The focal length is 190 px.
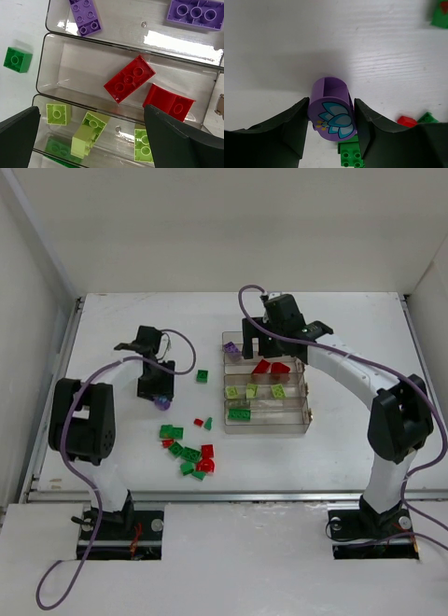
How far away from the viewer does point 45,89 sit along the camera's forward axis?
0.841 ft

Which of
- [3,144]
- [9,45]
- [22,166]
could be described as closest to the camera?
[3,144]

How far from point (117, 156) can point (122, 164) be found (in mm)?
14

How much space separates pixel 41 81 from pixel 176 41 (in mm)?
188

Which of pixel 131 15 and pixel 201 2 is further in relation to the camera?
pixel 131 15

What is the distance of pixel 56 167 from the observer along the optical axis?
0.310 metres

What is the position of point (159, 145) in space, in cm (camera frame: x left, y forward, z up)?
(-2.8, 11.5, -3.7)

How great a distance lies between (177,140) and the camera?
8.9 cm

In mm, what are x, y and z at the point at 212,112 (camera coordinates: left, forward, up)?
(-133, 259, -38)

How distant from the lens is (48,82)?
0.273 m

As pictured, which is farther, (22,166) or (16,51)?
(16,51)

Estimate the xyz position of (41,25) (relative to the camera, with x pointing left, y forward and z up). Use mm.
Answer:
(110, 284, 90)

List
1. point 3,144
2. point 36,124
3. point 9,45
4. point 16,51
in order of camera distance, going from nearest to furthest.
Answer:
point 3,144
point 36,124
point 16,51
point 9,45

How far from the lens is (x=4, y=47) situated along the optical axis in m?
0.298

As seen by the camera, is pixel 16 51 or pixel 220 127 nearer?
pixel 220 127

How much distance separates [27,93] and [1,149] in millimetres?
232

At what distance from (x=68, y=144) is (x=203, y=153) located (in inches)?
9.73

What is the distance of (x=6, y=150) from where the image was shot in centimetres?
9.1

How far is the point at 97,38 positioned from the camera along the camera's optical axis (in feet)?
0.901

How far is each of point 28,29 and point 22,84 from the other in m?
0.091

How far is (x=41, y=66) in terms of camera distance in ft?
0.756

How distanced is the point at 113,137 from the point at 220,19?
0.689 feet

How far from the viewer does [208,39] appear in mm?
255
